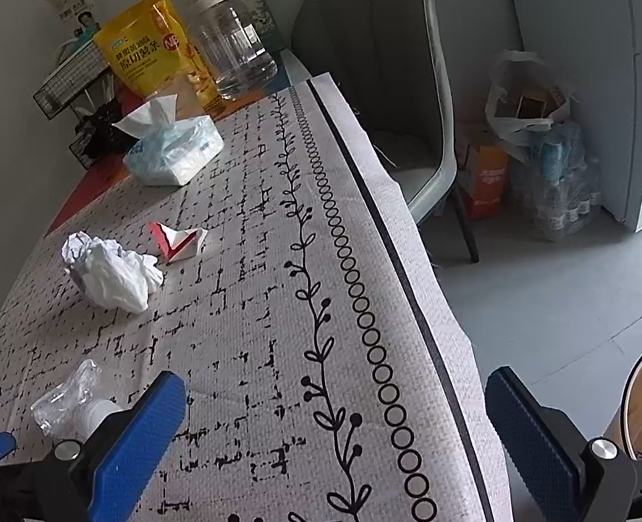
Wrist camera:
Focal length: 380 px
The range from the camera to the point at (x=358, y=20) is 794 mm.
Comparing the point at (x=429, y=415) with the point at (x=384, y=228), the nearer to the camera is the point at (x=429, y=415).
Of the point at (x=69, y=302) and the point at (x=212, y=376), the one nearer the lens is the point at (x=212, y=376).
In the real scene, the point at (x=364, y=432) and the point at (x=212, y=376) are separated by 106 mm, point to point.
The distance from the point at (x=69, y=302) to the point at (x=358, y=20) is 855 mm.
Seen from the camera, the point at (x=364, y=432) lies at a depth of 163 mm.
